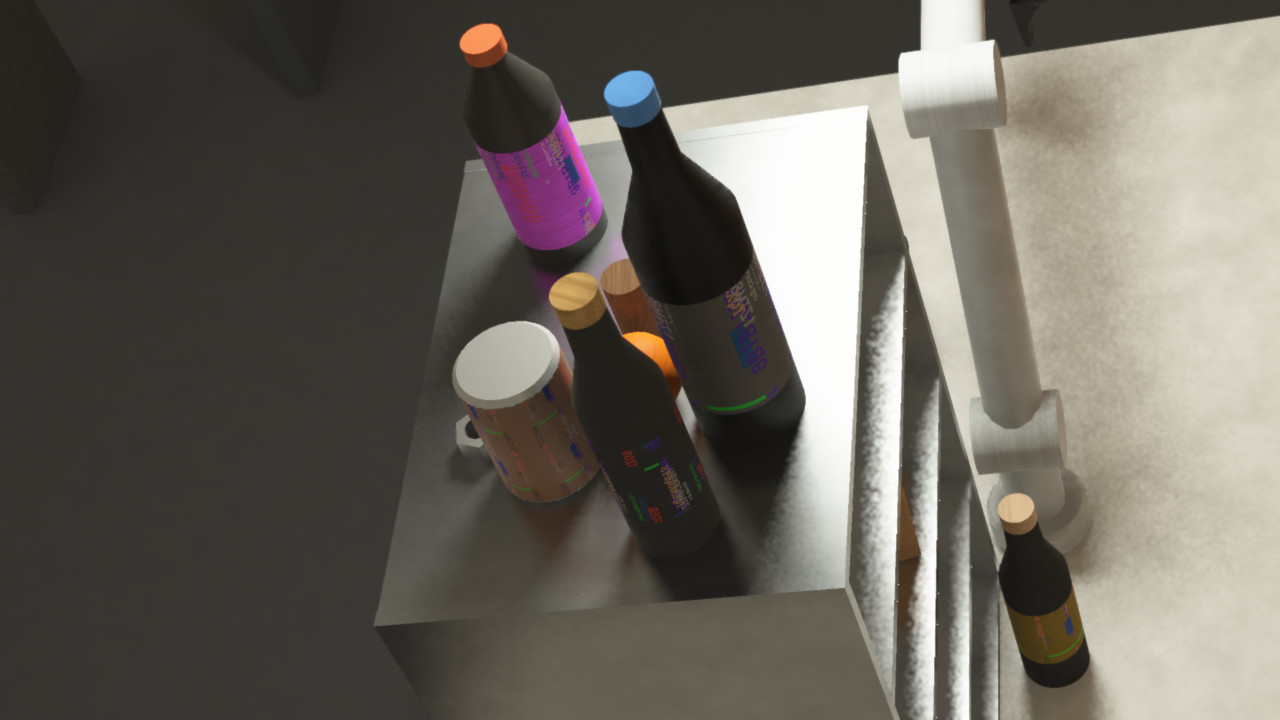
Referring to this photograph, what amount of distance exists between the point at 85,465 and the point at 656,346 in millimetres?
2286

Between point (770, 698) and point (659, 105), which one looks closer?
point (659, 105)

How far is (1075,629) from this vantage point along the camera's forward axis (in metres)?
2.051

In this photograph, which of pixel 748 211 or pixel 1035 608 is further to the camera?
pixel 1035 608

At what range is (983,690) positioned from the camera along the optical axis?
2.103 meters

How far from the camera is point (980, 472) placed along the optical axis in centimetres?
211.4

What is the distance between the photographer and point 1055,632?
2034 mm

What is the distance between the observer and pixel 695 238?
143.3 centimetres

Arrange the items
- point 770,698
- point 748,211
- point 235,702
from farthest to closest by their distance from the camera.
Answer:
point 235,702 > point 748,211 > point 770,698

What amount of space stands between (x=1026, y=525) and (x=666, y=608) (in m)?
0.525

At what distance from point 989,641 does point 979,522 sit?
0.110 metres

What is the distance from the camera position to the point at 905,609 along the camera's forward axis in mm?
1820

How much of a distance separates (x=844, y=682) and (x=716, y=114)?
1.251 m

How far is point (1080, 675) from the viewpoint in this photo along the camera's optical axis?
2095 mm

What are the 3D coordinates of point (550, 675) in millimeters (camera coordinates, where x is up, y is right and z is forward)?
(-213, -61, 1593)

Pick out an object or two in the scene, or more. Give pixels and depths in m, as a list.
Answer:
- bottle (634,427): 1.436 m

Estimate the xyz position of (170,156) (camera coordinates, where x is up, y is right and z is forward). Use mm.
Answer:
(357, -825, 4134)

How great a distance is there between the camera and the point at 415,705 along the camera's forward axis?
3208 mm
